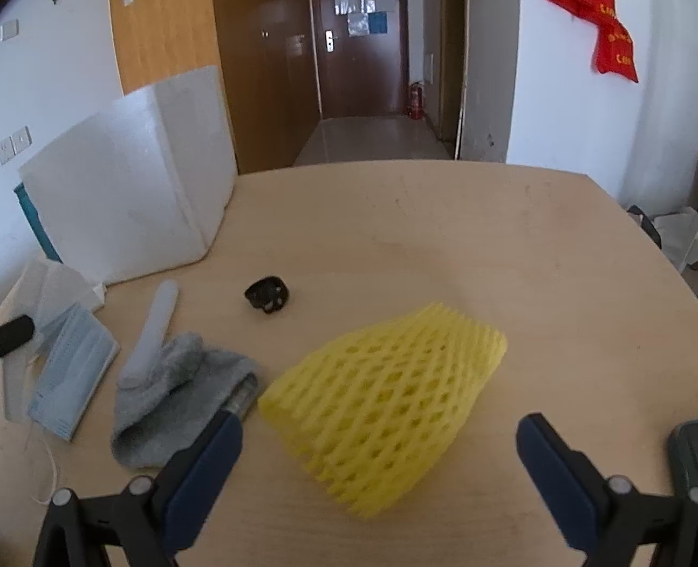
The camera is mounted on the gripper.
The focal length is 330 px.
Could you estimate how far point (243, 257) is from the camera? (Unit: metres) The depth is 0.270 metres.
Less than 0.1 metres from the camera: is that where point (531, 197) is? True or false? False.
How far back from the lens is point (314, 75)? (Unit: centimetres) That's 312.8 centimetres.
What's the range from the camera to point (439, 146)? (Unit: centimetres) It's roughly 258.5 centimetres from the lens.
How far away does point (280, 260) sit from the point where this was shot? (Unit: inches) Roughly 10.2 inches from the viewpoint.
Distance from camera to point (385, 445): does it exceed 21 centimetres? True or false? False.
